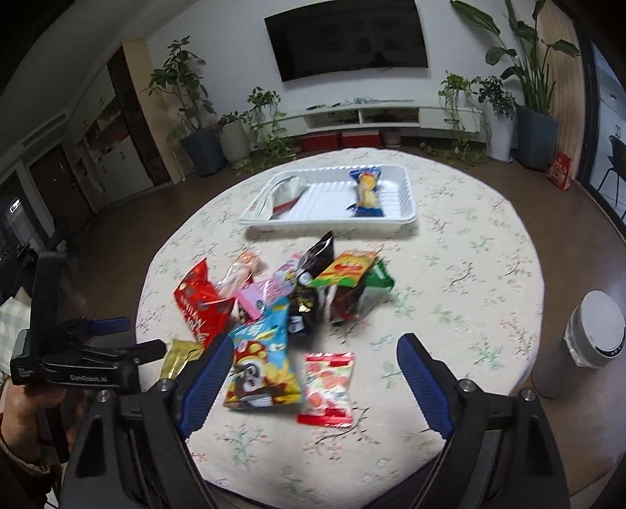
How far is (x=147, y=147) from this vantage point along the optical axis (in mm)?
2275

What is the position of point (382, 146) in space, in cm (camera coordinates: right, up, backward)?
(62.7, 113.9, -191.5)

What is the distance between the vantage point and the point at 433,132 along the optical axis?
174.2 cm

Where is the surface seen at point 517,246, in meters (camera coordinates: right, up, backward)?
(0.292, 0.036, -0.251)

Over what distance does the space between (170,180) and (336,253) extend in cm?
329.2

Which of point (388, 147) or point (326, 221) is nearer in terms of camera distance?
point (326, 221)

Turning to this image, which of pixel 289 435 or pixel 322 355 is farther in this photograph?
pixel 322 355

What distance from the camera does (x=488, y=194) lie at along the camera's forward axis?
13.73 inches

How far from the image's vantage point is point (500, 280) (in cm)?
22.5

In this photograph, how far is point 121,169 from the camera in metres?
2.57

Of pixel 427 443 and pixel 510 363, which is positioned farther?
pixel 510 363

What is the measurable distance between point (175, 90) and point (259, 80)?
971 mm

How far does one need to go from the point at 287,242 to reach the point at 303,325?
174 mm

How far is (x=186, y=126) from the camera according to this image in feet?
6.84

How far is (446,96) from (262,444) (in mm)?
2193

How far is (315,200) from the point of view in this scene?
0.43 meters

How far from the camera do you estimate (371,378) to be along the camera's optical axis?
19.1 centimetres

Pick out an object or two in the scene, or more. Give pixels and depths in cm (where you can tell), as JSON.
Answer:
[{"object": "grey-white cylinder", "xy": [578, 345]}, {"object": "red-and-white sweet packet", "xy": [328, 387], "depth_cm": 18.1}, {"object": "blue chip bag", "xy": [262, 364], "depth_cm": 17.3}]
